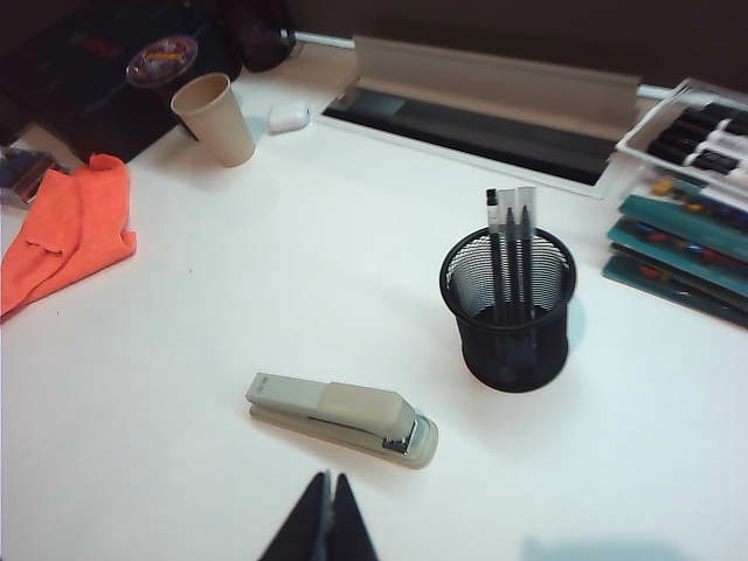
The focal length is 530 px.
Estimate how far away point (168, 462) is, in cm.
45.8
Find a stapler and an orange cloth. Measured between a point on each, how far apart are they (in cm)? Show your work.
Stapler: at (367, 420), depth ≈ 37.0 cm
Orange cloth: at (74, 234), depth ≈ 67.4 cm
Offset in the image plane ≈ 40.8 cm
Depth offset = 67.4 - 37.0 = 30.4 cm
Distance = sqrt(offset in the image plane^2 + depth offset^2) = sqrt(40.8^2 + 30.4^2) = 50.9 cm
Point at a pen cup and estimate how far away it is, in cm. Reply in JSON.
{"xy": [518, 357], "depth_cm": 38.2}
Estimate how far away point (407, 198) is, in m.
0.580
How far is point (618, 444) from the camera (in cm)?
37.1
